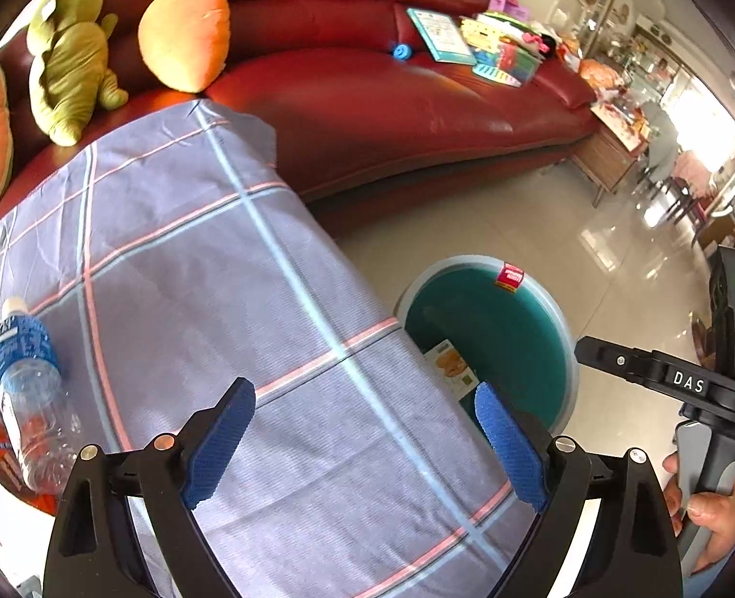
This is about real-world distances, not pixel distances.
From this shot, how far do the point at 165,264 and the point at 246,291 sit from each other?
76 millimetres

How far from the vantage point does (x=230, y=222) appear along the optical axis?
0.716ft

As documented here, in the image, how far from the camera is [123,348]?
0.16 m

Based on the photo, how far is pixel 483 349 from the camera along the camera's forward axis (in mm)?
446

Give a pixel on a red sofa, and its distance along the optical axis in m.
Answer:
[396,101], 0.500 m

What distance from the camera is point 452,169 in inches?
27.21

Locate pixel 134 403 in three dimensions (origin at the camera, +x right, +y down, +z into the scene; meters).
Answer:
(-0.154, 0.068, 0.142)

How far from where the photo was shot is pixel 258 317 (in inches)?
7.40

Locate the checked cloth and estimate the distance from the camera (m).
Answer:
[226, 278], 0.196 m

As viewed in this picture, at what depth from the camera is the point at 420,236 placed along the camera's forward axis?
90.5 cm

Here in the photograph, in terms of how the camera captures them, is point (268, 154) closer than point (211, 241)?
No

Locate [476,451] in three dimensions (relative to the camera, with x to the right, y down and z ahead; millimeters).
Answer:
(74, 102, 172)

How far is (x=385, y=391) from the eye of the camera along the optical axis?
0.18 metres

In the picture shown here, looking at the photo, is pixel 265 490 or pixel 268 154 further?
pixel 268 154

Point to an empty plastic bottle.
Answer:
(26, 385)

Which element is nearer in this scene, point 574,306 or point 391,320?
point 391,320

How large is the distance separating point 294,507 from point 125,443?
0.12 metres

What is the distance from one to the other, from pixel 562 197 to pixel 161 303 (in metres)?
1.69

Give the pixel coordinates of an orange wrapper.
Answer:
(0, 453)

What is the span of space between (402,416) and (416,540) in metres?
0.09

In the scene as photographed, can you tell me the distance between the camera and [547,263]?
98.1 cm
